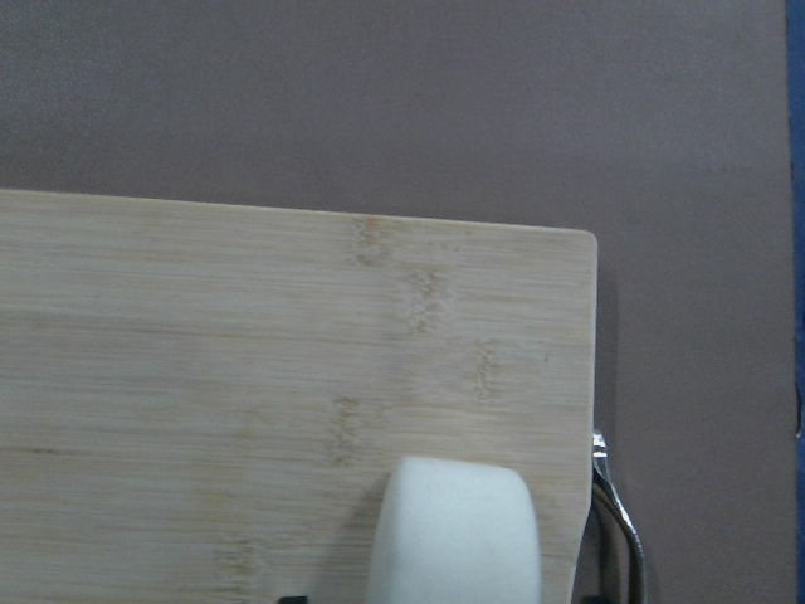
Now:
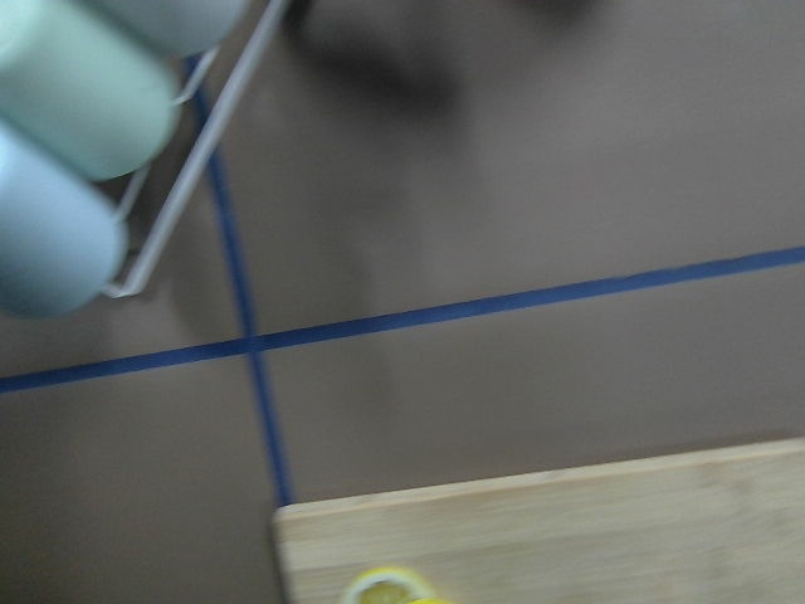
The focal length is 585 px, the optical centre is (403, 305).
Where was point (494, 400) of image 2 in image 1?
[35, 54]
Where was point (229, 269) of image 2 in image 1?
out of view
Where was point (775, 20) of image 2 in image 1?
out of view
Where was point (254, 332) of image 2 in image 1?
out of view
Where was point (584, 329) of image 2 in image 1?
out of view
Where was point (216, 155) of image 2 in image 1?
out of view
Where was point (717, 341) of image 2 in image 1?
[458, 43]
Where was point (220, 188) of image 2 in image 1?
out of view
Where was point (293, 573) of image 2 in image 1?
out of view
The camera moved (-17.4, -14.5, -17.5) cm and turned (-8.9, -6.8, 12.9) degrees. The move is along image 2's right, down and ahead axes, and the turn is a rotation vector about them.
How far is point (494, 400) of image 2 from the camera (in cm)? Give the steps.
Match in image 1: (35, 54)
Lens distortion: small
Without the rotation = (35, 54) rotated by (8.9, 6.8, -12.9) degrees = (49, 46)
Disparity in x = 49 − 494 = -445 px
Pixels from centre = 49 − 403 = -354 px
Depth = (focal length × move right − pixels from centre × move ahead) / disparity = (585 × (-17.4) − (-354) × (-17.5)) / (-445) = (-10179 − 6195) / (-445) = -16374 / (-445) = 36.8 cm
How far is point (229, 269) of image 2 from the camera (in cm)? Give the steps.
Match in image 1: out of view, so can't triangulate
Estimated depth ≈ 37.3 cm
